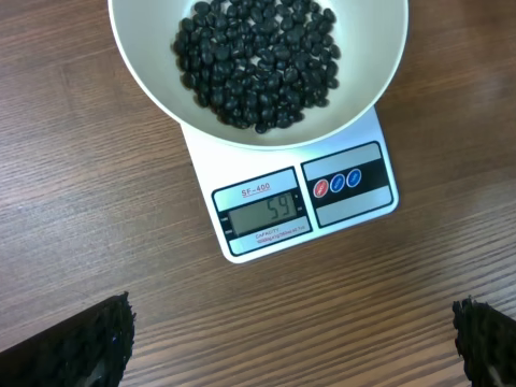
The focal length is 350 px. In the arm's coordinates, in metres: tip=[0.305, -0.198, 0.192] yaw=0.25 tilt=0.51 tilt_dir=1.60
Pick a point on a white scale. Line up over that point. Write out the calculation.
White scale: pixel (288, 195)
Spot straight below the gripper: (274, 244)
Error right in the image ≈ 0.011 m
Error up in the image ≈ 0.039 m
Image right, in the arm's axes = (cos(yaw), sin(yaw)) = (cos(0.25), sin(0.25)) = (0.969, 0.247)
Image up, in the arm's axes = (-sin(yaw), cos(yaw)) = (-0.247, 0.969)
Move = error right × image right + error up × image up = 0.011 × (0.969, 0.247) + 0.039 × (-0.247, 0.969) = (0.001, 0.041) m
New position = tip + move = (0.305, -0.198) + (0.001, 0.041) = (0.306, -0.157) m
Distance to move = √(0.001² + 0.041²) = 0.041 m
Lined up to begin with (within 0.02 m)? 0.041 ≥ 0.02, so no
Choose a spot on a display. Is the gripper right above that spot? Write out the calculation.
Display: pixel (253, 216)
Spot straight below the gripper: (274, 244)
Error right in the image ≈ -0.017 m
Error up in the image ≈ 0.022 m
Image right, in the arm's axes = (cos(yaw), sin(yaw)) = (cos(0.25), sin(0.25)) = (0.969, 0.247)
Image up, in the arm's axes = (-sin(yaw), cos(yaw)) = (-0.247, 0.969)
Move = error right × image right + error up × image up = -0.017 × (0.969, 0.247) + 0.022 × (-0.247, 0.969) = (-0.022, 0.017) m
New position = tip + move = (0.305, -0.198) + (-0.022, 0.017) = (0.283, -0.181) m
Distance to move = √((-0.022)² + 0.017²) = 0.028 m
Lined up (within 0.02 m)? 0.028 ≥ 0.02, so no
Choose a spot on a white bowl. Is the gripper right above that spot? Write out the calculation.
White bowl: pixel (370, 31)
Spot straight below the gripper: (274, 244)
Error right in the image ≈ 0.062 m
Error up in the image ≈ 0.150 m
Image right, in the arm's axes = (cos(yaw), sin(yaw)) = (cos(0.25), sin(0.25)) = (0.969, 0.247)
Image up, in the arm's axes = (-sin(yaw), cos(yaw)) = (-0.247, 0.969)
Move = error right × image right + error up × image up = 0.062 × (0.969, 0.247) + 0.150 × (-0.247, 0.969) = (0.023, 0.161) m
New position = tip + move = (0.305, -0.198) + (0.023, 0.161) = (0.328, -0.037) m
Distance to move = √(0.023² + 0.161²) = 0.163 m
Lined up (within 0.02 m)? 0.163 ≥ 0.02, so no
